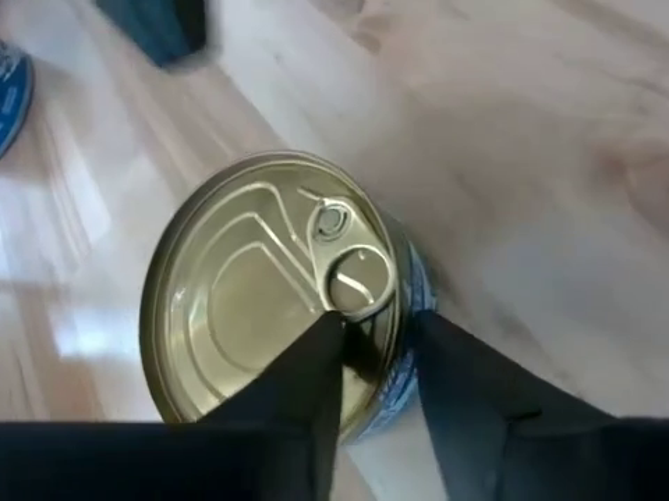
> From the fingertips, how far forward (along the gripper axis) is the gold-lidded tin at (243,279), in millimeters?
17 millimeters
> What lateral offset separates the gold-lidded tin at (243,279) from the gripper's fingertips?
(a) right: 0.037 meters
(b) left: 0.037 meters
(b)
